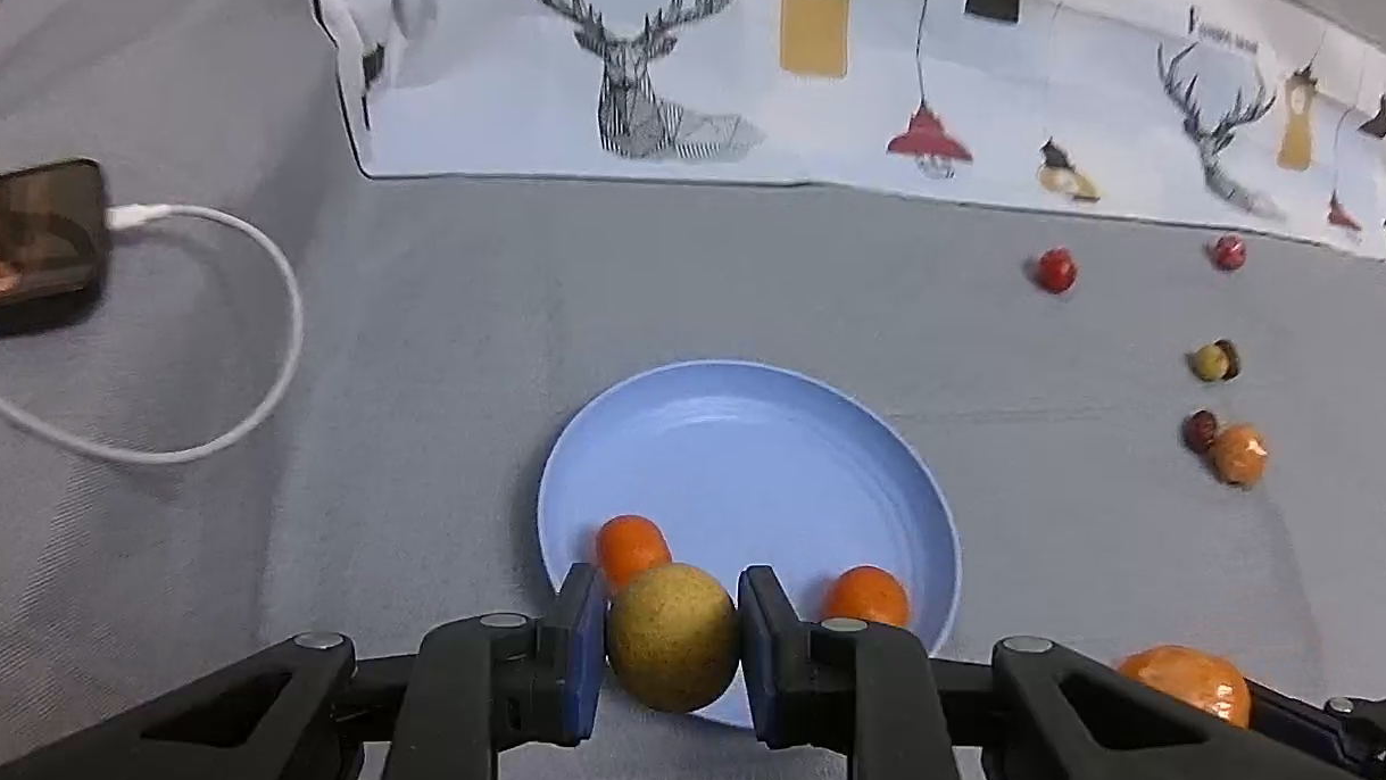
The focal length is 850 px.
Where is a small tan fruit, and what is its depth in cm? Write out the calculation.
Location: (673, 624)
Edges: (672, 564), (672, 712)
Span in pixels = 712 − 564 = 148 px
Actual span ≈ 2.4 cm
Depth = focal length × actual span ÷ span in pixels = 850 × 2.4 ÷ 148 = 13.8 cm
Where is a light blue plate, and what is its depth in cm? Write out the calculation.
Location: (755, 465)
Edges: (549, 457), (954, 527)
Span in pixels = √((954 − 549)² + (527 − 457)²) = 411 px
Actual span ≈ 19.5 cm
Depth = focal length × actual span ÷ span in pixels = 850 × 19.5 ÷ 411 = 40.3 cm
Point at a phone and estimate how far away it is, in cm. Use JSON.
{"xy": [3, 255], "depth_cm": 20.9}
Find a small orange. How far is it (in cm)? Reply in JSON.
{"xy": [869, 594], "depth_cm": 35.0}
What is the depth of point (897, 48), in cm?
65.7
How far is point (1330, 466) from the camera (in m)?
0.495
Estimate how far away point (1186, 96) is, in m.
0.711
